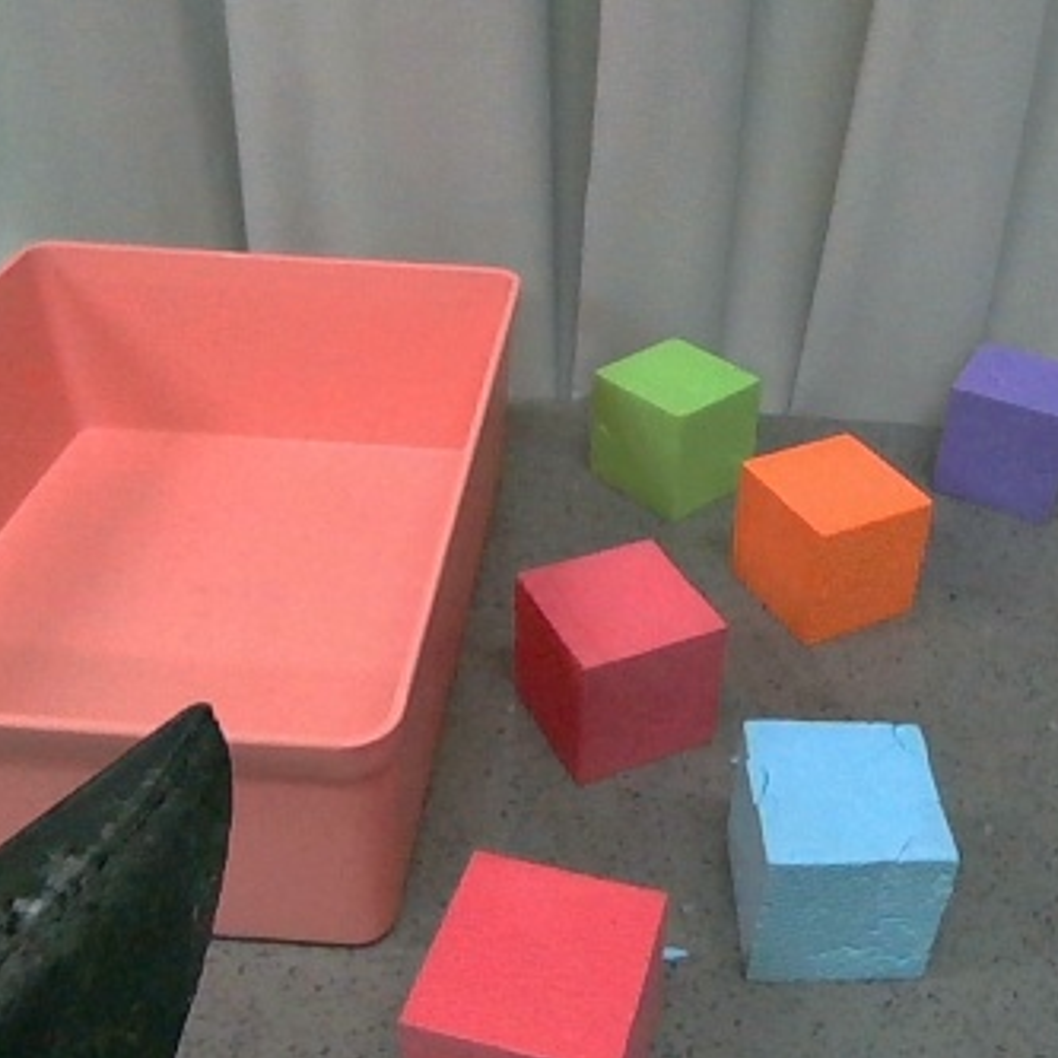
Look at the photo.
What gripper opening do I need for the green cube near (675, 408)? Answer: Somewhere near 8 centimeters.
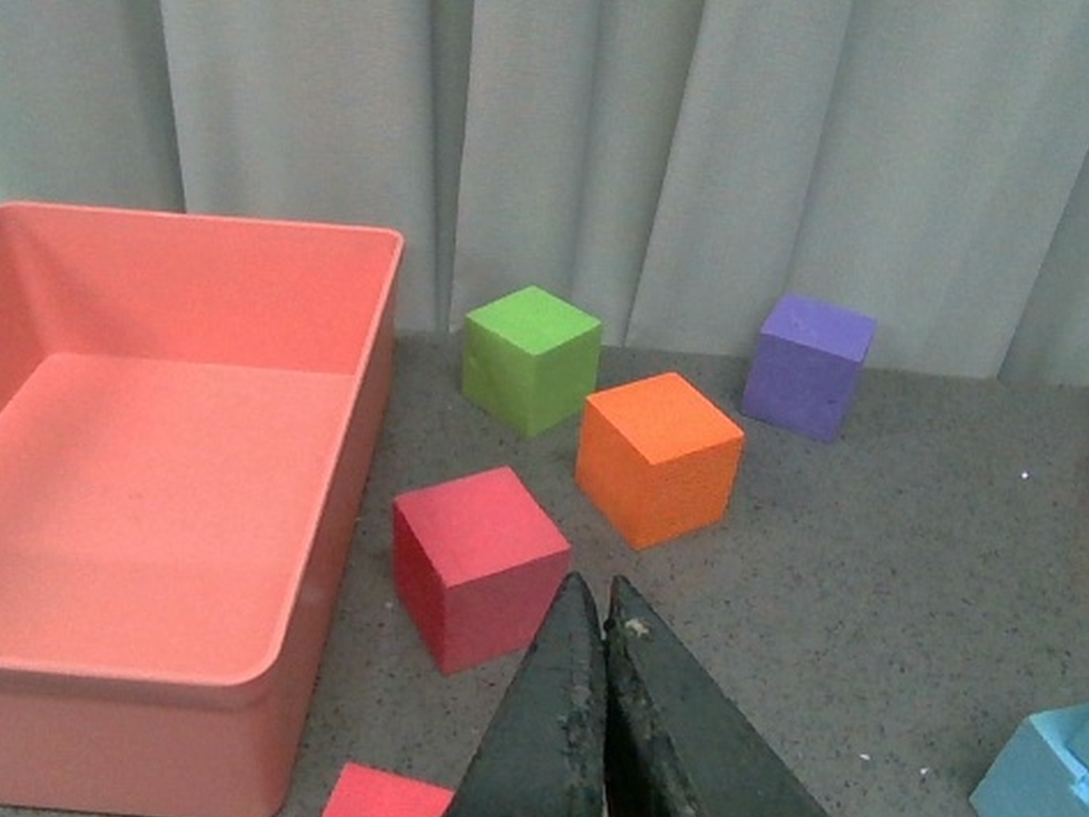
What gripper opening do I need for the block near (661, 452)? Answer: Somewhere near 10 centimeters.
